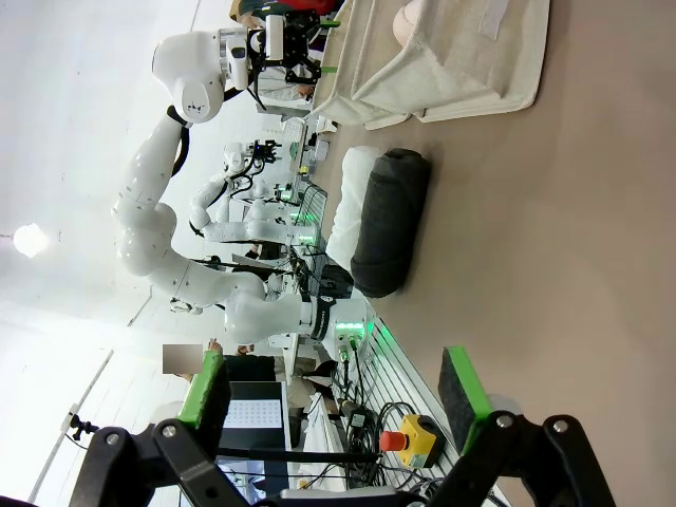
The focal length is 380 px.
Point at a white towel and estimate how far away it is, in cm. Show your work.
Pixel: (349, 205)
Edges: (335, 260), (364, 145)
Span in pixels = sqrt((364 - 335)**2 + (260 - 145)**2) = 119 px
Real span ~ 21.0 cm
Distance from the camera = focal length * real span / span in pixels = 380 * 21.0 / 119 = 67.1 cm
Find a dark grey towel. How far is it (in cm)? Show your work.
Pixel: (390, 216)
Edges: (373, 298), (406, 149)
Span in pixels = sqrt((406 - 373)**2 + (298 - 149)**2) = 153 px
Real span ~ 21.6 cm
Distance from the camera = focal length * real span / span in pixels = 380 * 21.6 / 153 = 53.6 cm
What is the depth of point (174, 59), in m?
0.558
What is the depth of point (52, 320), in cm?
348.9
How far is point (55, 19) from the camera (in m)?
3.067
